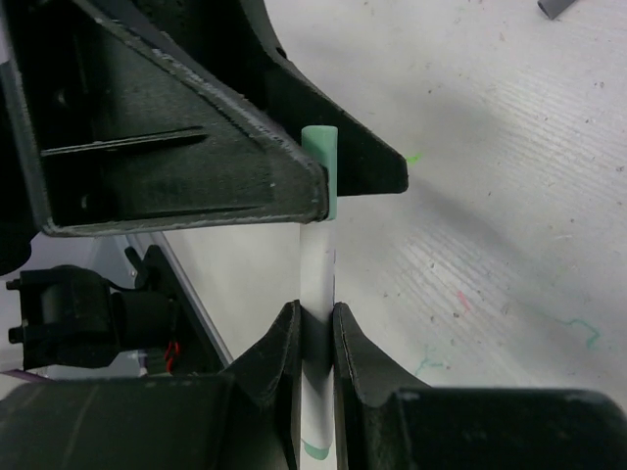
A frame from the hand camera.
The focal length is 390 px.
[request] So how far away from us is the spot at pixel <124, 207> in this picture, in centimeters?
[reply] ~11.2 cm.
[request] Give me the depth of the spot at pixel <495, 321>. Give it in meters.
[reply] ~0.214 m.
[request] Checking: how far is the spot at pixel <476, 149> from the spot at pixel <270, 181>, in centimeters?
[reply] ~17.8 cm.
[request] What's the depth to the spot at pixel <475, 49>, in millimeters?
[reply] ~233 mm.
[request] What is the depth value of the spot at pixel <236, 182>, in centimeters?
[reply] ~9.4 cm.
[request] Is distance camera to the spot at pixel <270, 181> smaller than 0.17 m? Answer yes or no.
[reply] Yes.
